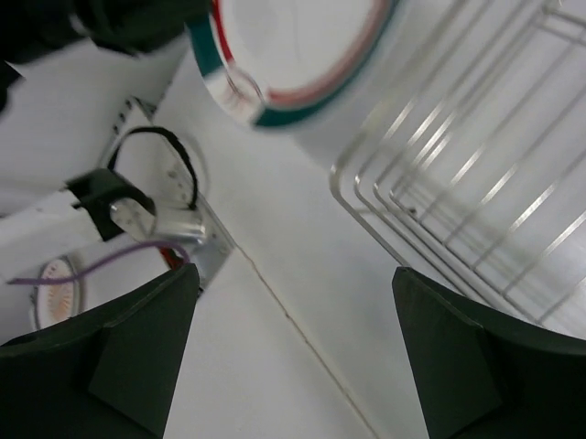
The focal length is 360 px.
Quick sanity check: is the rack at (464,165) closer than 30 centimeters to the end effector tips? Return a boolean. true
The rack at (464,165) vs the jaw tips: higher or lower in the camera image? In the camera image, the rack at (464,165) appears higher than the jaw tips.
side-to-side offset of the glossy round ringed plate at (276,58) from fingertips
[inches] Close to 0.5 inches to the left.
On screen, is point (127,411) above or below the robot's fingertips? Point (127,411) appears below the robot's fingertips in the photo.
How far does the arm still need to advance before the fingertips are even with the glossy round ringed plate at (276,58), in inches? 6.3 inches in the pointing direction.
